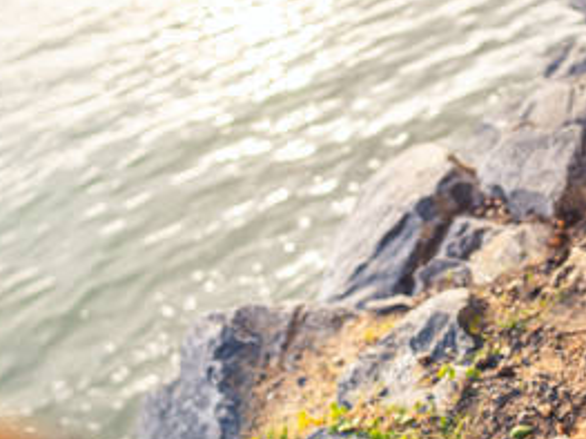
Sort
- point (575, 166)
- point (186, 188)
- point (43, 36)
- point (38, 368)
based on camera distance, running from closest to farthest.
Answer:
point (575, 166) → point (38, 368) → point (186, 188) → point (43, 36)

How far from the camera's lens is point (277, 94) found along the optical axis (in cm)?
772

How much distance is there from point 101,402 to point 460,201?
2.86 metres

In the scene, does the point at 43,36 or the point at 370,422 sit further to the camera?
the point at 43,36

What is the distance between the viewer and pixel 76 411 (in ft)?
17.2

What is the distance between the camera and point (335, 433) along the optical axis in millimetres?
2907

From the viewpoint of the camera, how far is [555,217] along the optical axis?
3891 millimetres

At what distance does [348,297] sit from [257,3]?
6.57 meters

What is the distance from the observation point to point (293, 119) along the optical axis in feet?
23.7

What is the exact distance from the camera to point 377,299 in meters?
4.31

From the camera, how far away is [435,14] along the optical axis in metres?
8.02

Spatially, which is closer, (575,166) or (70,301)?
(575,166)

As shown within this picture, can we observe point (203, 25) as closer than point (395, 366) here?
No

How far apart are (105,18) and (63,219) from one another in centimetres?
510

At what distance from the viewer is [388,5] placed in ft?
28.3

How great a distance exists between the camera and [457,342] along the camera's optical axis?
119 inches

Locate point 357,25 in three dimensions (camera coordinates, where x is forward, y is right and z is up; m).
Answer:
(8.48, 0.82, 2.35)

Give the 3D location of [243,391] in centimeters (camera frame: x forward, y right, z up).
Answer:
(385, -24, -92)

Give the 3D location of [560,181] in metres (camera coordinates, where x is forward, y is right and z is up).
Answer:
(3.95, 1.60, 0.23)

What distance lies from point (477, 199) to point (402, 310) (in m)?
1.20

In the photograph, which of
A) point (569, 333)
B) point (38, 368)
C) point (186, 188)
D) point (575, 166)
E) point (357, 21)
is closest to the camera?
point (569, 333)

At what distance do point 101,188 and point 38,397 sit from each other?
8.11ft

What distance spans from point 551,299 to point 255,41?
22.1 ft
